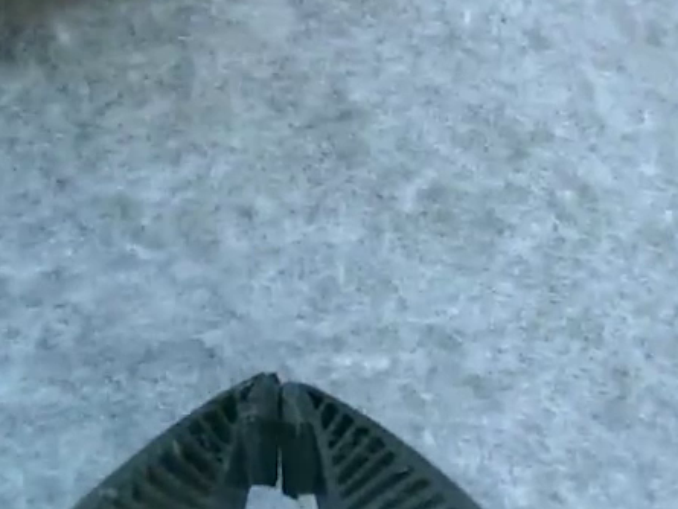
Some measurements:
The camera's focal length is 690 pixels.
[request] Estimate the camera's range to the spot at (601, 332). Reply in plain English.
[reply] Looks like 14.5 centimeters.
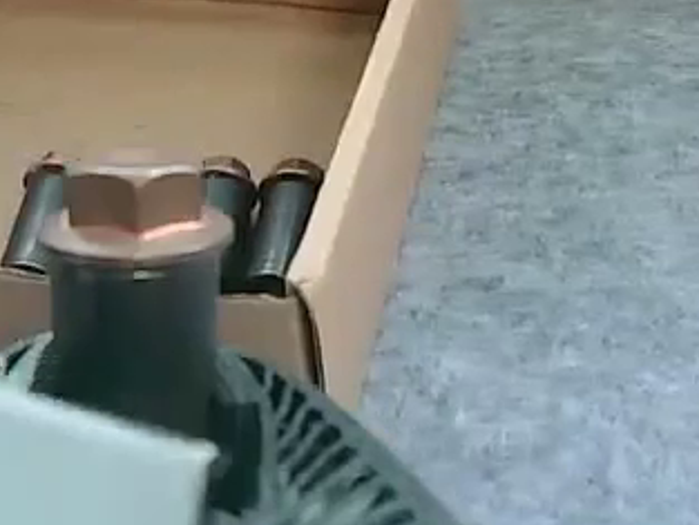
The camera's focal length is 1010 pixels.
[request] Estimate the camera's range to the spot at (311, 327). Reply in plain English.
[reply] Looks like 18.7 centimeters.
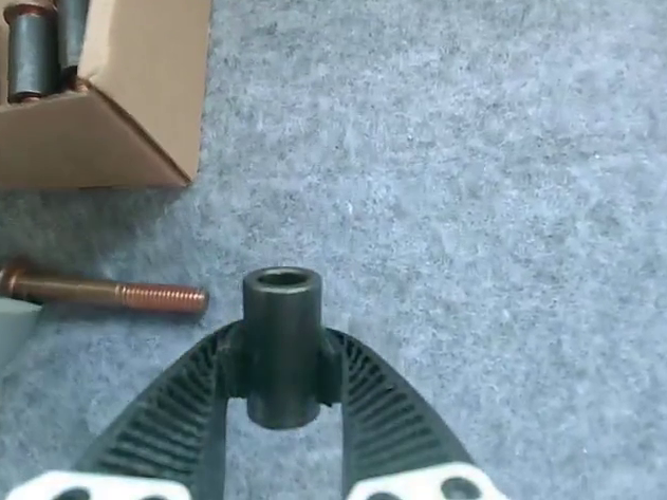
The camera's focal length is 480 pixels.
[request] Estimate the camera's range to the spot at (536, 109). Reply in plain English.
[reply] Looks like 17.2 centimeters.
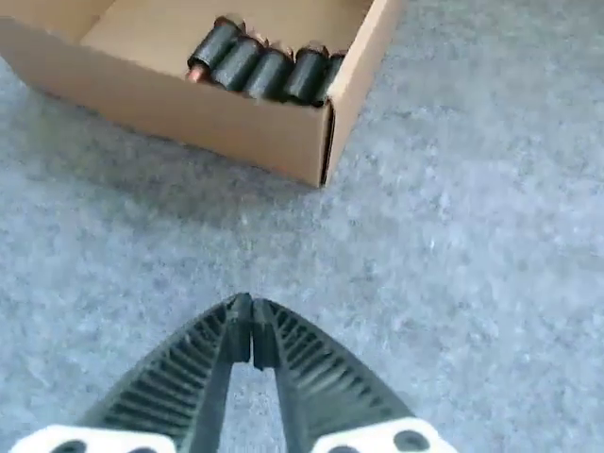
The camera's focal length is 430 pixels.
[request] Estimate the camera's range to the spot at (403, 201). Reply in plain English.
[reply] Looks like 21.6 centimeters.
